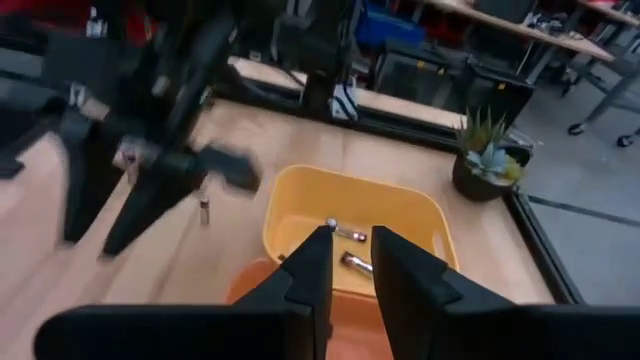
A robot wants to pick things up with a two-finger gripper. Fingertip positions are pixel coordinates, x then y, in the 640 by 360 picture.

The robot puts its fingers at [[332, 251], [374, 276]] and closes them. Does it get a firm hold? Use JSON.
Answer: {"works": true}

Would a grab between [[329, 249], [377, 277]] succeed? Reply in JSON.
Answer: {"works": true}

